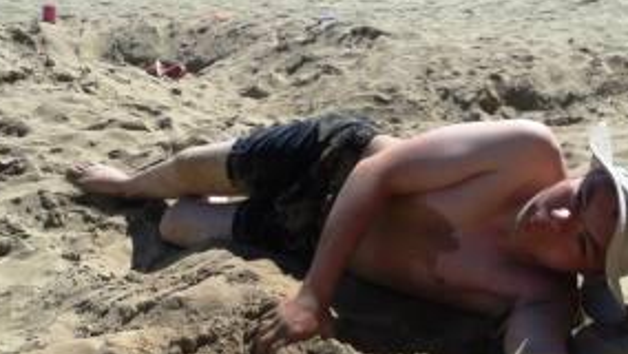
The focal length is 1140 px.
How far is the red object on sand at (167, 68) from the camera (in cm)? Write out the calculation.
Opposite edges: (146, 66), (188, 73)
Actual size: about 25.6 cm
Size in pixels = sqrt((188 - 146)^2 + (73 - 66)^2) = 43 px
Depth = focal length * actual size / size in pixels = 1140 * 25.6 / 43 = 678.7 cm
